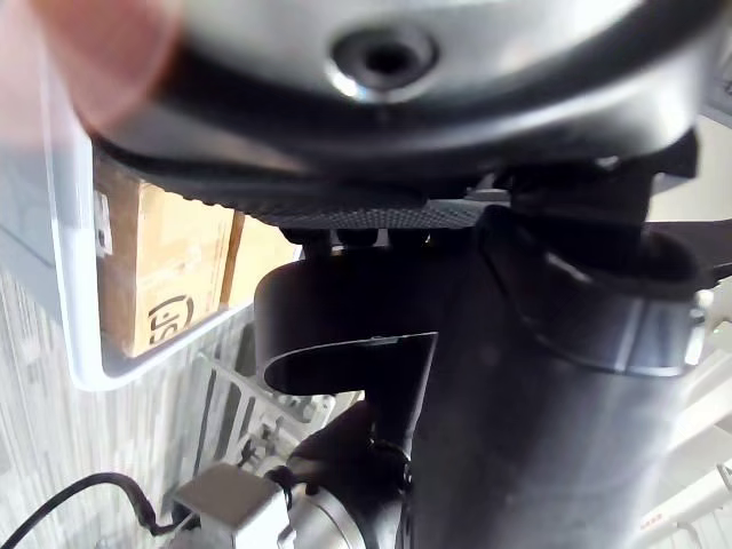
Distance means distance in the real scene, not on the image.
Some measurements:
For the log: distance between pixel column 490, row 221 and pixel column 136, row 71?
0.058 meters.
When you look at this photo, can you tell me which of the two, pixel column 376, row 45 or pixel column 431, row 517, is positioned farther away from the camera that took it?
Pixel column 431, row 517.
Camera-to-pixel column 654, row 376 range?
0.053 meters.
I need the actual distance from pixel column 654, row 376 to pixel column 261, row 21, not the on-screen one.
0.074 meters.
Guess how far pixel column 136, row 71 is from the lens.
0.045 meters.
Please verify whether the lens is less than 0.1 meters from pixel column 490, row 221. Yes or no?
Yes.
